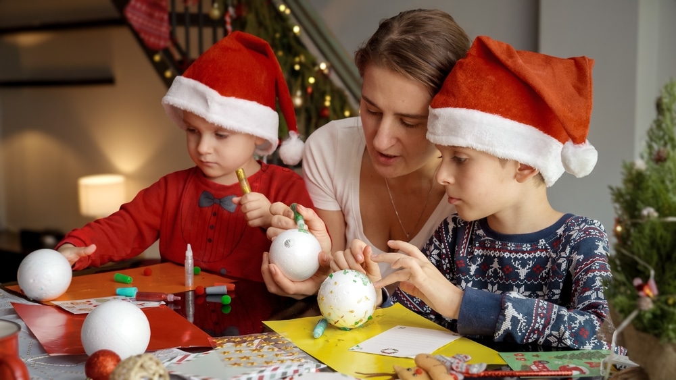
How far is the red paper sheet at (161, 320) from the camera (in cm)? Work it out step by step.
Opposite edges: (31, 331), (210, 336)
Real span ≈ 31.1 cm
Span in the image = √((210 − 31)² + (336 − 331)²) = 179 px
Focal length ≈ 640 px
Distance from the camera = focal length × real span / span in the image = 640 × 31.1 / 179 = 111.2 cm
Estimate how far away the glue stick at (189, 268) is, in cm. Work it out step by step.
Opposite edges: (189, 243), (189, 287)
Real span ≈ 9.6 cm
Span in the image = 287 − 243 = 44 px
Distance from the camera = focal length × real span / span in the image = 640 × 9.6 / 44 = 139.6 cm
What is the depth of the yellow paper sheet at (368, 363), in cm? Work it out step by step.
Opposite edges: (265, 322), (503, 363)
Real span ≈ 39.4 cm
Span in the image = √((503 − 265)² + (363 − 322)²) = 242 px
Distance from the camera = focal length × real span / span in the image = 640 × 39.4 / 242 = 104.2 cm
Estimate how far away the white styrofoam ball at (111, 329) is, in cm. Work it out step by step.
Opposite edges: (80, 331), (150, 331)
Real span ≈ 10.5 cm
Span in the image = 150 − 80 = 70 px
Distance from the camera = focal length × real span / span in the image = 640 × 10.5 / 70 = 96.0 cm
